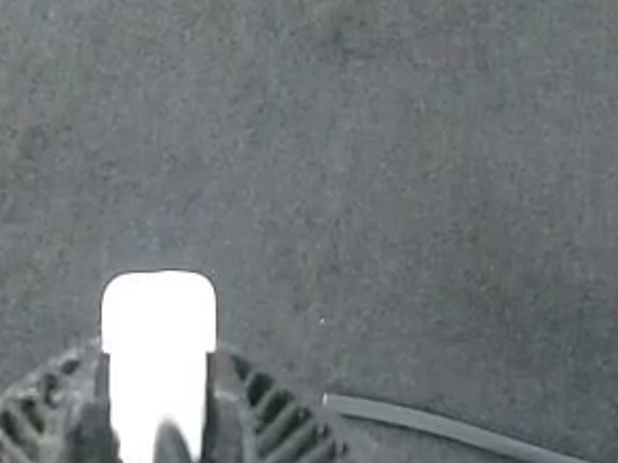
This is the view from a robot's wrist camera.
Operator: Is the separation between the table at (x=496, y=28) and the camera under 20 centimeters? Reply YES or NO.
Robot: NO.
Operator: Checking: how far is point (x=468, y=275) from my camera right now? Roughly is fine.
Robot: ~24 centimeters.
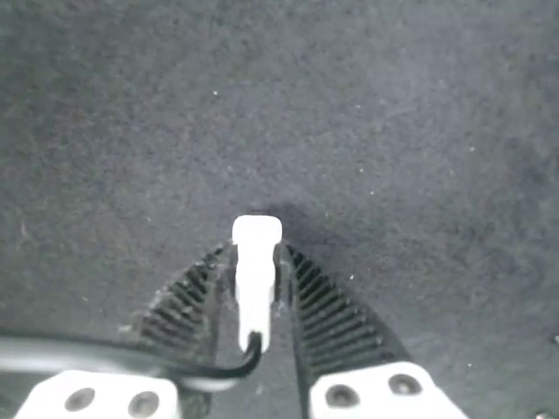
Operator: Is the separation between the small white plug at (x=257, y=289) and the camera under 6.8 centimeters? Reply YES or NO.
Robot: NO.
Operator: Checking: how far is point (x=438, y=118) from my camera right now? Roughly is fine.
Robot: ~10 centimeters.
